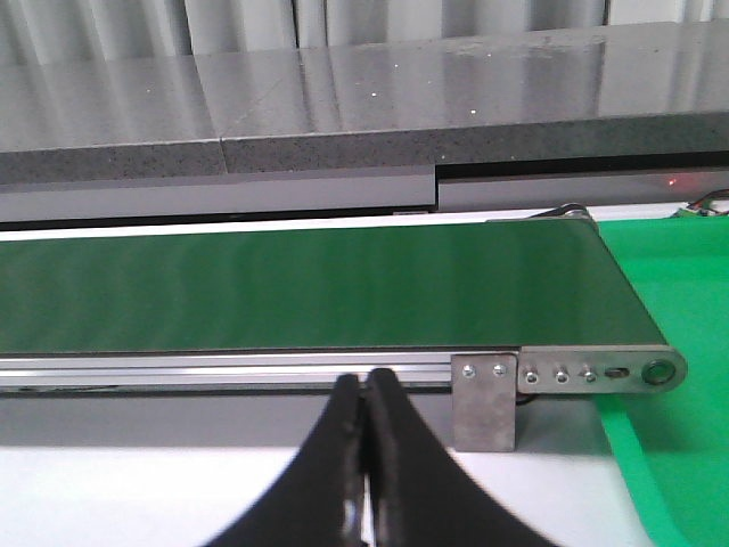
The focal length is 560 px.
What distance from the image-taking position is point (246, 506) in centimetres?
30.9

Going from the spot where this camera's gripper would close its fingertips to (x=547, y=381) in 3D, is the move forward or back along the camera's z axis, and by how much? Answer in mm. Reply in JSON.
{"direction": "forward", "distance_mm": 176}

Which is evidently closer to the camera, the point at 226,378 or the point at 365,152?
the point at 226,378

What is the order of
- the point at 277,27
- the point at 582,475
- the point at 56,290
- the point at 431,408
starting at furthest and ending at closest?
the point at 277,27 > the point at 56,290 > the point at 431,408 > the point at 582,475

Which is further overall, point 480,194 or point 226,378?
point 480,194

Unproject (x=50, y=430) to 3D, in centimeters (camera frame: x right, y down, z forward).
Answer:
(-20.4, 11.2, 37.3)

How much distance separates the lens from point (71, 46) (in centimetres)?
124.1

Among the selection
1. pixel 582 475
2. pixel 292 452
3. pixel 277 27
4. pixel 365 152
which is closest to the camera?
pixel 582 475

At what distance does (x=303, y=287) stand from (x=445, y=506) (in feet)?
0.986

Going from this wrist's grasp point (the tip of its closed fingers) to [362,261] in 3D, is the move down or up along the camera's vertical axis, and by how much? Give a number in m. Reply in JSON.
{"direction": "up", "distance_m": 0.031}

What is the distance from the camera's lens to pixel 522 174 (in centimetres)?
60.3

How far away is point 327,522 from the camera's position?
65 mm

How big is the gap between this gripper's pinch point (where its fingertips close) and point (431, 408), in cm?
25.8

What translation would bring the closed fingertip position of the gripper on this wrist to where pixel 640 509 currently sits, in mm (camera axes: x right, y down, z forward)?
(122, 80, 136)

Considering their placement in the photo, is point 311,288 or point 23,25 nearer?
point 311,288

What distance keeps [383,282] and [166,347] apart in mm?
137

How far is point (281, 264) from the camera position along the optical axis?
15.52 inches

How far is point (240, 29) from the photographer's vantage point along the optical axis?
3.886 ft

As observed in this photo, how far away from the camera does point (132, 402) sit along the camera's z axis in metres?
0.391

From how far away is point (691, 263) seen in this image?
0.479 m

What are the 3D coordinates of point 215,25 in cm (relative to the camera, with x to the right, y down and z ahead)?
(-30.3, -49.1, 118.3)

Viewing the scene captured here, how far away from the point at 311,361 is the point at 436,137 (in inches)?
13.10

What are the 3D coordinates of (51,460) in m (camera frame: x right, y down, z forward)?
(-0.191, 0.124, 0.349)

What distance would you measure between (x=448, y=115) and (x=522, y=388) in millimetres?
376

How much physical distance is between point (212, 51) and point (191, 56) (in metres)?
0.074

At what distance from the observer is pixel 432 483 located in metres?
0.073

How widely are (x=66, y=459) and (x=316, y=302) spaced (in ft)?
0.595
